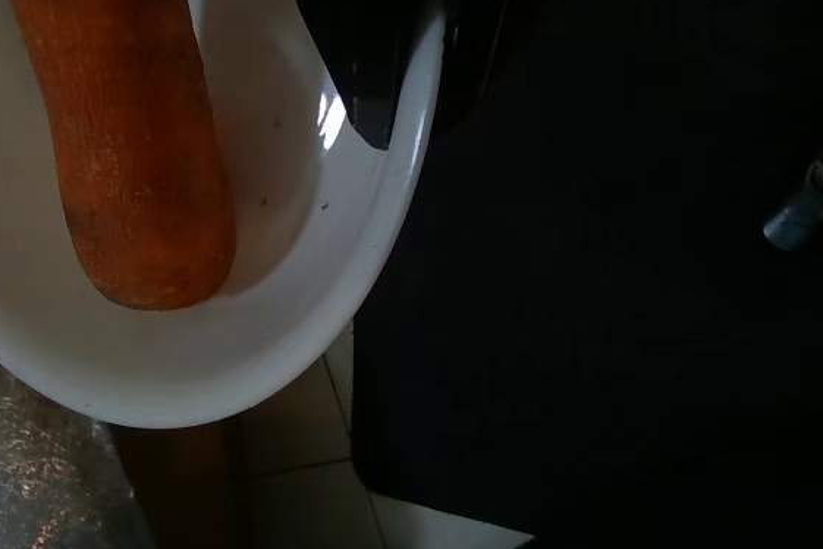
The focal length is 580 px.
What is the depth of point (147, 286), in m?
0.108
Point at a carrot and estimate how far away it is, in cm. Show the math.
Pixel: (118, 85)
Edge pixels: (41, 90), (198, 48)
Apparent span = √((198 - 41)² + (90 - 48)²) = 163 px
True span ≈ 2.9 cm
Distance from the camera = focal length × true span / apparent span = 580 × 2.9 / 163 = 10.3 cm
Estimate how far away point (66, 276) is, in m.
0.130
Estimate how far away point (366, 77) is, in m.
0.074
